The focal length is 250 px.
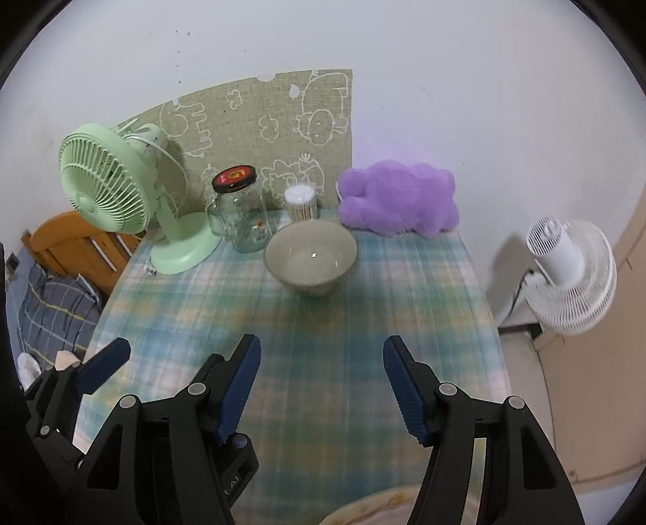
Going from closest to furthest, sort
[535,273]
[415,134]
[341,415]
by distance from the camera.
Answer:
[341,415]
[415,134]
[535,273]

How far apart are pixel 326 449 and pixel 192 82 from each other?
584 mm

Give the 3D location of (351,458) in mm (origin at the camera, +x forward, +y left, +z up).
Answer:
(216, -32, -198)

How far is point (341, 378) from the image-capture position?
280 mm

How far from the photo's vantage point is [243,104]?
340 millimetres

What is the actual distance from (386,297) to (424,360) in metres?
0.107

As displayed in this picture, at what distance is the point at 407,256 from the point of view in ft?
1.306

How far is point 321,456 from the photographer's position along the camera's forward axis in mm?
220

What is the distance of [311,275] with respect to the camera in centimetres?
37.3

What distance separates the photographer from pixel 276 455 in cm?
22.2

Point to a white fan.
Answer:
[569, 275]

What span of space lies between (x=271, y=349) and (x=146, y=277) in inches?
12.40

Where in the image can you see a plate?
[388,507]

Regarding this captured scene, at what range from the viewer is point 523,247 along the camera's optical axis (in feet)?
1.790

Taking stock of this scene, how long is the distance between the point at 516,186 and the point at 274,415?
25.27 inches

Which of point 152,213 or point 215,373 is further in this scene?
point 152,213

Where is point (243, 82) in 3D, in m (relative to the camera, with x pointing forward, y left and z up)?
(0.308, 0.130, 0.324)

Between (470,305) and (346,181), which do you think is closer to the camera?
(470,305)

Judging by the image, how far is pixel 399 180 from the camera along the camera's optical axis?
37.7cm
